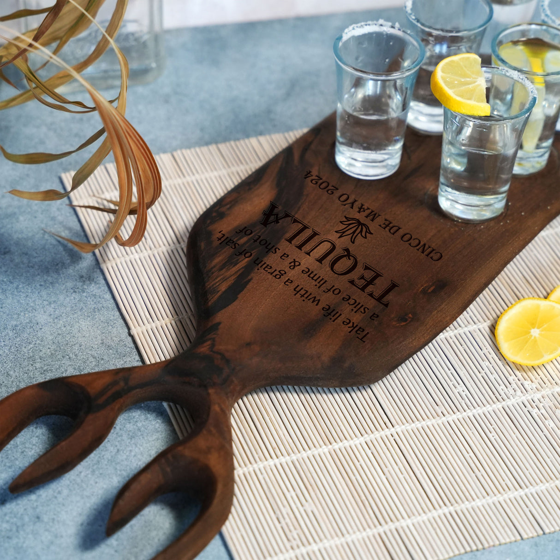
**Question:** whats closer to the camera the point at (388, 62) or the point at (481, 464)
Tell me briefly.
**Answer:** Should be the point at (481, 464).

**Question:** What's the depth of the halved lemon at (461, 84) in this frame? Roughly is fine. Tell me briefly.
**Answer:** Somewhere near 453mm.

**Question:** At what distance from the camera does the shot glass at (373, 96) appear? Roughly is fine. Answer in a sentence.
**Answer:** I'd estimate 479mm.

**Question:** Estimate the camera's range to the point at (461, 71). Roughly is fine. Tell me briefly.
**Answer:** About 461mm from the camera.

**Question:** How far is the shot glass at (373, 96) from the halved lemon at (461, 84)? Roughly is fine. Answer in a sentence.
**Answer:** My estimate is 43mm.

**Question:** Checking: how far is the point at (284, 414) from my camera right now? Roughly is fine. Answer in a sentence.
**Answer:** The point at (284, 414) sits about 433mm away.

